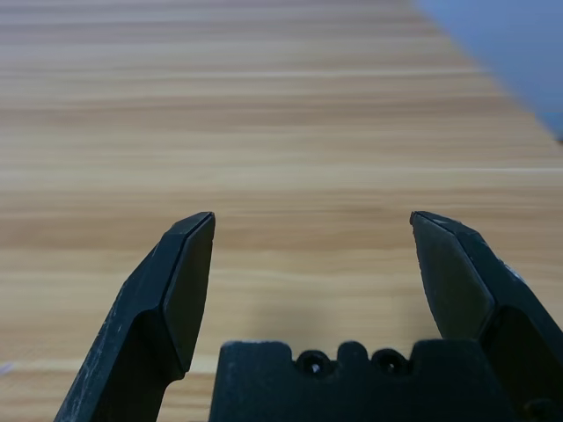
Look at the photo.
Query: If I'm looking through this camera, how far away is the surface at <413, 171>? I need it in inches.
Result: 11.2 in
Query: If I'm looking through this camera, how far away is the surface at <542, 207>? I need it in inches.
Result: 9.7 in
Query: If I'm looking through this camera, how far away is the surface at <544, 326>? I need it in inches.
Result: 2.7 in
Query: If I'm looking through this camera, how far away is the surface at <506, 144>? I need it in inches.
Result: 12.3 in
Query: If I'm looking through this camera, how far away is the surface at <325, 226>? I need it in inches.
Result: 9.4 in
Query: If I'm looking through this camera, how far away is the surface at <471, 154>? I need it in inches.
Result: 11.9 in
